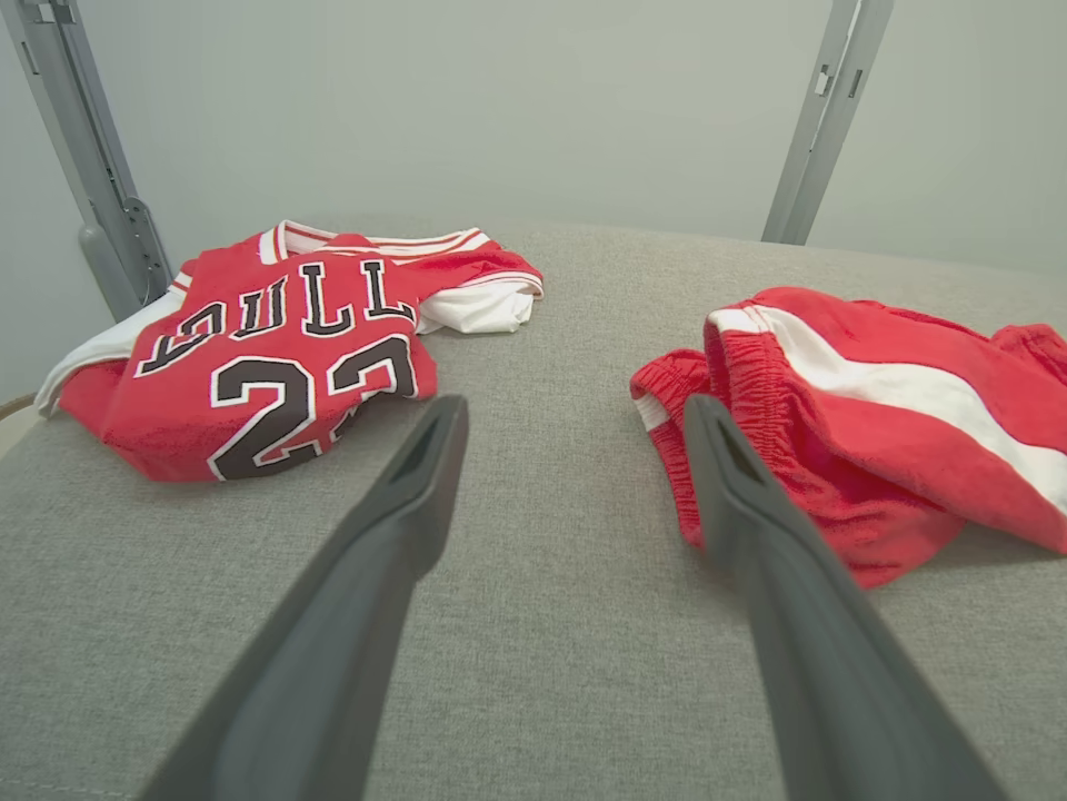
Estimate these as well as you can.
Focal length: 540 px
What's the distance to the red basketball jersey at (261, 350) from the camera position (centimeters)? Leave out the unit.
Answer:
24.5
